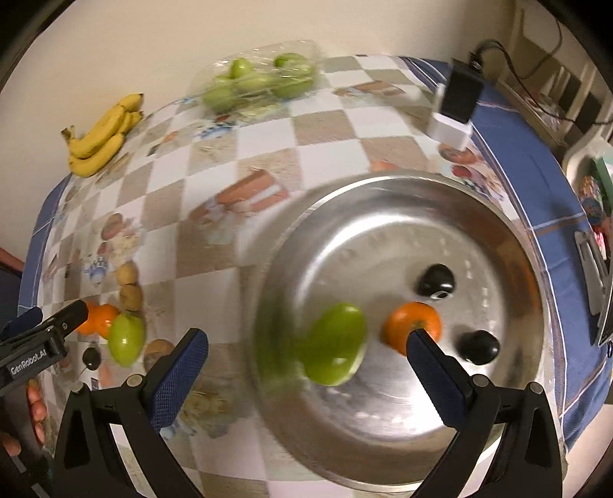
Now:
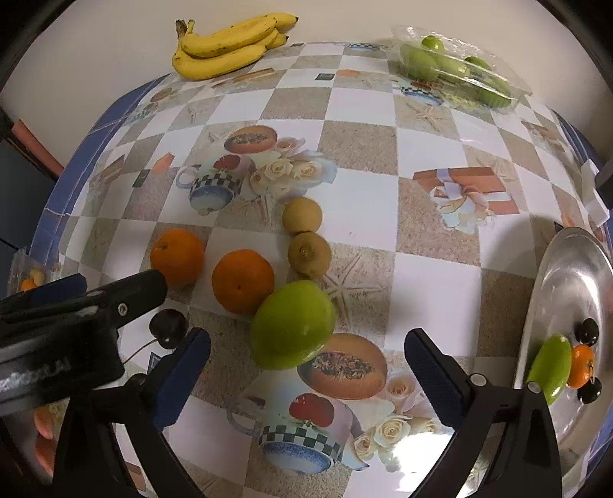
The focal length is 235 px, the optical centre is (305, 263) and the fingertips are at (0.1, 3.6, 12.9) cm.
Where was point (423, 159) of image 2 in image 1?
[199, 196]
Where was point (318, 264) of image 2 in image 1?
[129, 302]
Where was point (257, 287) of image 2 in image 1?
[109, 324]
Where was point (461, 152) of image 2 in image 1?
[234, 170]
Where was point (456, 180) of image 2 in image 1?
[221, 201]
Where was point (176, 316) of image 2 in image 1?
[92, 350]
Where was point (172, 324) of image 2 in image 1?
[91, 355]
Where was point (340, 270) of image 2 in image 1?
[150, 301]
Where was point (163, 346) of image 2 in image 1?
[90, 369]
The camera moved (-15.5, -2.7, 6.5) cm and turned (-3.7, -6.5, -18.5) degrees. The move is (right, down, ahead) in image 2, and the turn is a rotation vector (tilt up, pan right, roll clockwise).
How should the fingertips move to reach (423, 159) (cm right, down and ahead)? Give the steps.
Same point in image 1: (199, 196)
Lens distortion: too large to triangulate
Depth ≈ 16.4 cm
Right of the camera ≈ 9.8 cm
Down from the camera ≈ -8.7 cm
Offset = (right, down, depth) - fingertips = (9.8, -8.7, 16.4) - (0.1, 3.6, 12.9) = (9.7, -12.3, 3.5) cm
Would the fingertips close on that exact spot? no
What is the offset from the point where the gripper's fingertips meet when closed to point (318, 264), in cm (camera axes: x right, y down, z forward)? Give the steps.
Same point in image 1: (129, 302)
Lens distortion: too large to triangulate
Depth ≈ 13.0 cm
Right of the camera = (x - centre x) × depth / focal length = (318 - 305) × 13.0 / 235 = 0.7 cm
Down from the camera = (y - centre y) × depth / focal length = (264 - 263) × 13.0 / 235 = 0.1 cm
Offset = (right, down, depth) - fingertips = (0.7, 0.1, 13.0) - (0.1, 3.6, 12.9) = (0.6, -3.5, 0.1) cm
Would the fingertips close on that exact spot? no
